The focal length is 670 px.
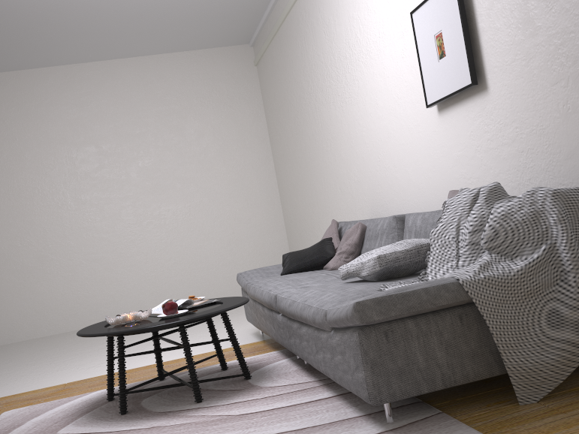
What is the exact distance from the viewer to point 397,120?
4.60m

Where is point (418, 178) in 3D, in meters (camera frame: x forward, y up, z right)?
(4.42, 0.26, 0.86)

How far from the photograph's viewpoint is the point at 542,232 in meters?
2.57

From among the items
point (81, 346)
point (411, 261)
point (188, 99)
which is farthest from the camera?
point (188, 99)

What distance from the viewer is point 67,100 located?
323 inches

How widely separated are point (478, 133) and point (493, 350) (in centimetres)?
146

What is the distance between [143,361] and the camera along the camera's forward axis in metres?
4.95

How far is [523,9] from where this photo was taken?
303 cm

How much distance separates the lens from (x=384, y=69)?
4.67m

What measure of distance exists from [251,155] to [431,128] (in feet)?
15.6

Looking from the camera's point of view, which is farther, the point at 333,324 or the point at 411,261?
the point at 411,261

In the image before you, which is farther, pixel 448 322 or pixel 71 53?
pixel 71 53

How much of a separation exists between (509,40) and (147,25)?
16.5ft

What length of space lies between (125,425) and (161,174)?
5.57m

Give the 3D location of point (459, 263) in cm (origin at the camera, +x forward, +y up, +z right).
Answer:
(280, -20, 72)

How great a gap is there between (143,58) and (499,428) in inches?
284

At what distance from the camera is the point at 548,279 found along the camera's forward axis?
2496 mm

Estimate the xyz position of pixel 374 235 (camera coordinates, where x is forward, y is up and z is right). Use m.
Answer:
(4.35, -0.12, 0.55)

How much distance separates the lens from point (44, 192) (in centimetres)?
809

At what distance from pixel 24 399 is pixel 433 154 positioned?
9.93 ft

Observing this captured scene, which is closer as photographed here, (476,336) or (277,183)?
(476,336)

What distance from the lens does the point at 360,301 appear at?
2364mm

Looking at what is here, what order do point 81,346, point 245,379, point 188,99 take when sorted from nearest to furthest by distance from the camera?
point 245,379 < point 81,346 < point 188,99
